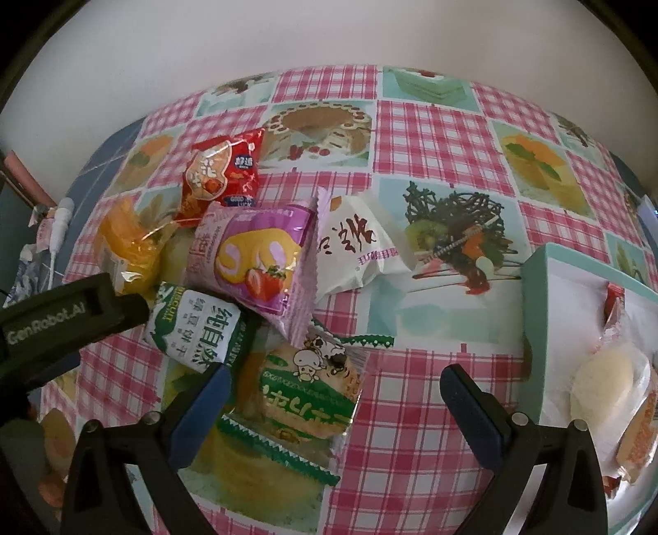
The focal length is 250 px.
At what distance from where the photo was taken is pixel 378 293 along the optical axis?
142 millimetres

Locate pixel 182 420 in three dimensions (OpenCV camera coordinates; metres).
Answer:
(-0.048, 0.041, 0.062)

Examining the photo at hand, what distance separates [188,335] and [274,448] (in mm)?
73

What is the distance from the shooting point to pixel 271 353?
0.112m

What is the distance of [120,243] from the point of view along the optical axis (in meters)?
0.124

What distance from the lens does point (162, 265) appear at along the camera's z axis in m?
0.165

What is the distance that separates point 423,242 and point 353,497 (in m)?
0.155

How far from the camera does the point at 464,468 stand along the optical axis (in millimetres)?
99

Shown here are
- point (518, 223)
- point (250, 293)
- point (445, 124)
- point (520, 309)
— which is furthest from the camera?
point (445, 124)

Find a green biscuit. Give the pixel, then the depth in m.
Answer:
(308, 395), 0.104 m

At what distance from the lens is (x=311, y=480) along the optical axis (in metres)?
0.106

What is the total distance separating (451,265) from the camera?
143mm

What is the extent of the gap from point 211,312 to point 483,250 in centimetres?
16.9

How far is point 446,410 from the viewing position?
11.3cm

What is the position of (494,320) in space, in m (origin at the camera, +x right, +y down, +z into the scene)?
(0.095, 0.018, 0.128)

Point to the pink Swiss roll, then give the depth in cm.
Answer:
(255,255), 9.8 cm

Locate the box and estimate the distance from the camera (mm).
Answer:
(539, 312), 104 mm

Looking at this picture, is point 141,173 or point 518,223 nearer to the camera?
point 518,223

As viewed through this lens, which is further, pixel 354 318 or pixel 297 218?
pixel 354 318

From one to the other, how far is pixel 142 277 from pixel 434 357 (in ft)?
0.622

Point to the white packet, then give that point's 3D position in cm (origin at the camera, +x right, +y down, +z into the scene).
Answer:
(353, 246), at (1.0, -2.2, 12.9)
